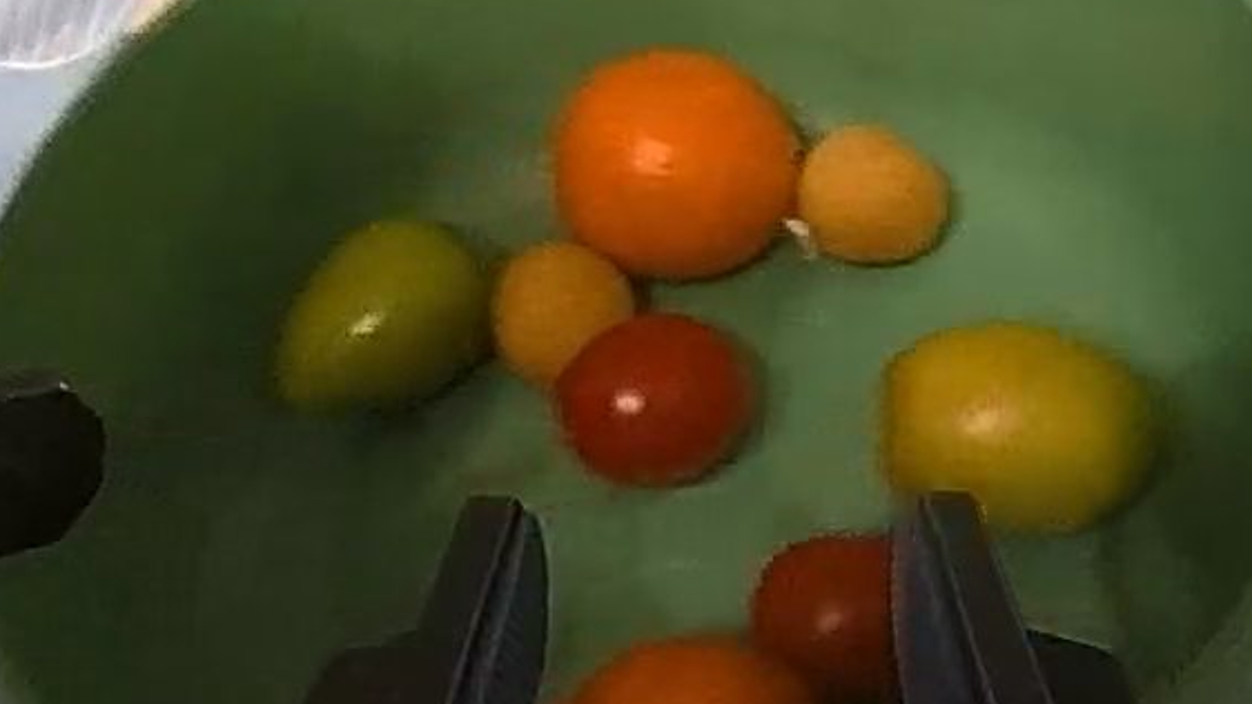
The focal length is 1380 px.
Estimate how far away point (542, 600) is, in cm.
11.2
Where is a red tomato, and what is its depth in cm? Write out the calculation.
Position in the image: (656, 397)
Opposite edges: (588, 467), (720, 335)
Size in the image = √((720 - 588)² + (467 - 335)²) = 187 px
Actual size ≈ 3.2 cm
Depth = focal length · actual size / size in the image = 1380 · 3.2 / 187 = 23.6 cm
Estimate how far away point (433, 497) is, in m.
0.243
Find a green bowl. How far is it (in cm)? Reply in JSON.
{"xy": [1152, 165], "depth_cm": 22.3}
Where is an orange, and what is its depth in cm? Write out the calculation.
Position in the image: (669, 145)
Opposite edges: (553, 164), (798, 164)
Size in the image = 798 - 553 = 245 px
Actual size ≈ 4.6 cm
Depth = focal length · actual size / size in the image = 1380 · 4.6 / 245 = 25.9 cm
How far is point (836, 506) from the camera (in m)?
0.231
